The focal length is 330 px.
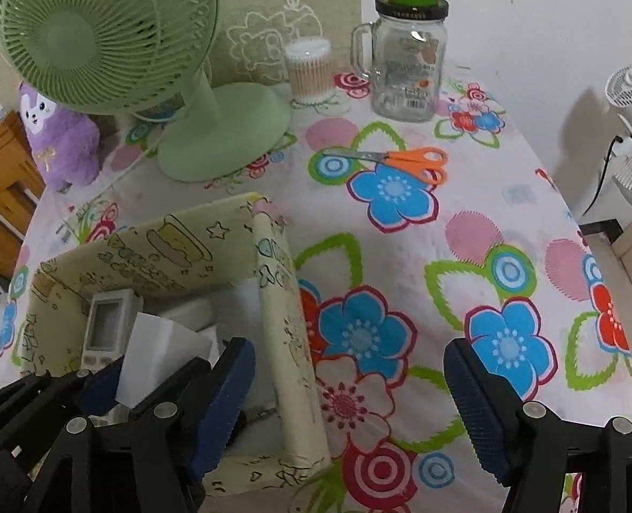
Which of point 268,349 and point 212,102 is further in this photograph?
point 212,102

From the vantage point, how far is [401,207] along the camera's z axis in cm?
28.3

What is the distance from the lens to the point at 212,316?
224 millimetres

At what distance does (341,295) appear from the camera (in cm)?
25.0

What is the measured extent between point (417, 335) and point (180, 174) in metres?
0.30

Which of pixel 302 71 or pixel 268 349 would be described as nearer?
pixel 268 349

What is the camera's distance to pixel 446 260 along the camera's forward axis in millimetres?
251

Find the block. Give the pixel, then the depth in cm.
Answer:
(158, 356), 12.8 cm

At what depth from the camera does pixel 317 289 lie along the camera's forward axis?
256mm

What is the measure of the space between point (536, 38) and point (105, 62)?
1.884 feet

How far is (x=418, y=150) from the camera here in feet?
1.03

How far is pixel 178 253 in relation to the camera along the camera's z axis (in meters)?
0.21

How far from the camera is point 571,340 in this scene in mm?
198

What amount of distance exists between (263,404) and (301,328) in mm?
70

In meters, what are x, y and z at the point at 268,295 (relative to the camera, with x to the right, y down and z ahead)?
(-0.022, 0.018, 0.153)

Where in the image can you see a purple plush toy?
(59, 138)

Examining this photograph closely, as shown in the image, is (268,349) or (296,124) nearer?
(268,349)

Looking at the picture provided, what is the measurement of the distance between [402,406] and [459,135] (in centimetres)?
28.4

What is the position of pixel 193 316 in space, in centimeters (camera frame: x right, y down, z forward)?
(-8.5, 4.0, 21.3)

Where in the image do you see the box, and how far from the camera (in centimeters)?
(293, 352), 14.6 centimeters

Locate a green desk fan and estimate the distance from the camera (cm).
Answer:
[136,52], 17.0 cm

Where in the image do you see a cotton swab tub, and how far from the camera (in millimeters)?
(308, 69), 337 millimeters
